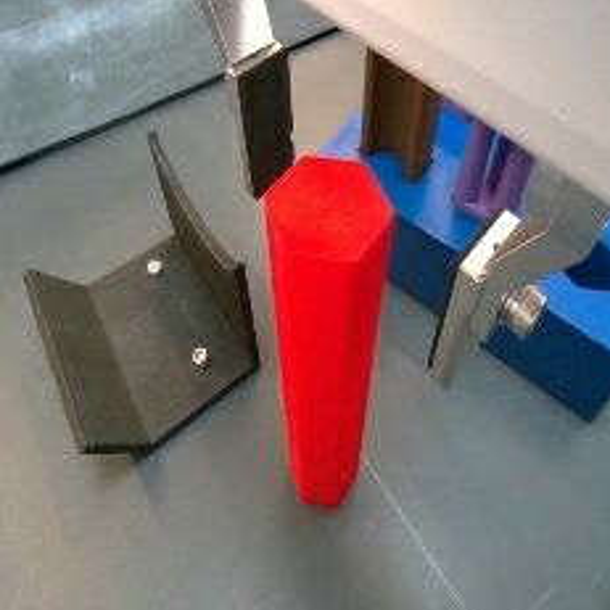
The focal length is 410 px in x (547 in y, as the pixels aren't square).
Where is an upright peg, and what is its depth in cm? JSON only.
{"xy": [323, 328], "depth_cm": 13.8}
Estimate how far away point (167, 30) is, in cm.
42.2
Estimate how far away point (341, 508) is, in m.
0.237
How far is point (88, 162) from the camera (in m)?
0.381
